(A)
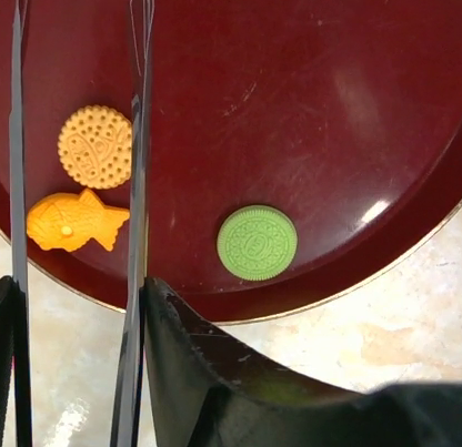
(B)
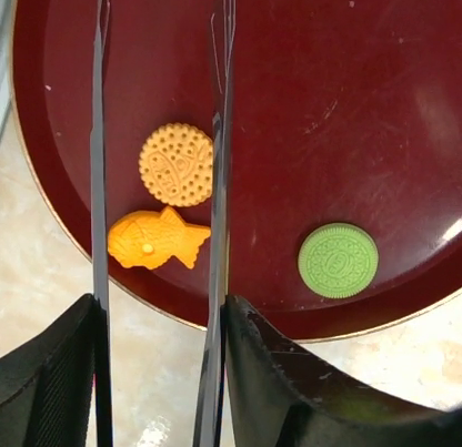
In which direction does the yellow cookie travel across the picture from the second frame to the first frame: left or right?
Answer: Left
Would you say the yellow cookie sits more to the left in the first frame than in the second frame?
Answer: Yes
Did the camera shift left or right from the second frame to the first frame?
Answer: Right
